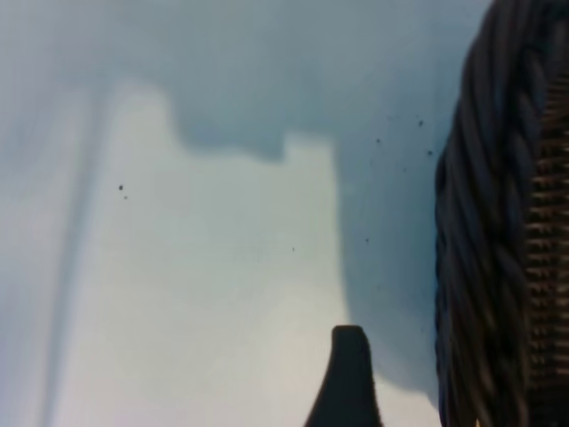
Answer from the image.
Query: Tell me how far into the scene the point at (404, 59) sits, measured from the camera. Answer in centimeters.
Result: Estimated at 20 cm.
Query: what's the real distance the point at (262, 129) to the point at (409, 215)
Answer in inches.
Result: Around 3 in, point to point.
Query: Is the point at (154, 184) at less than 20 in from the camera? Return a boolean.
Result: true
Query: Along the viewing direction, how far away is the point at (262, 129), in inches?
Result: The point at (262, 129) sits about 8 in away.
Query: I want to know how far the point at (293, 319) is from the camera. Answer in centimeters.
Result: Somewhere near 21 cm.
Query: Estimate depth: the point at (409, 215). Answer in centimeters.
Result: Depth: 21 cm.
